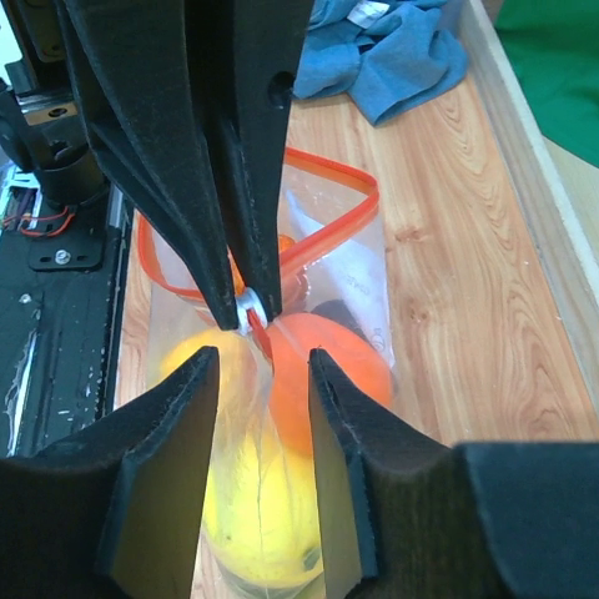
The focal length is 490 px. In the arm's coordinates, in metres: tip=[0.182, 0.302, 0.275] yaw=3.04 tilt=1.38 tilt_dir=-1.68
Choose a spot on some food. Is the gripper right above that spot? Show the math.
Food: at (277, 514)
Spot straight below the gripper: (258, 487)
Error right in the image ≈ 0.009 m
Error up in the image ≈ -0.033 m
Image right, in the arm's axes = (cos(yaw), sin(yaw)) = (cos(3.04), sin(3.04)) = (-0.995, 0.101)
Image up, in the arm's axes = (-sin(yaw), cos(yaw)) = (-0.101, -0.995)
Move = error right × image right + error up × image up = 0.009 × (-0.995, 0.101) + (-0.033) × (-0.101, -0.995) = (-0.006, 0.034) m
Goal = tip + move = (0.182, 0.302) + (-0.006, 0.034) = (0.176, 0.336) m
Length of the move = √((-0.006)² + 0.034²) = 0.035 m
Lined up (within 0.02 m)? 0.035 ≥ 0.02, so no
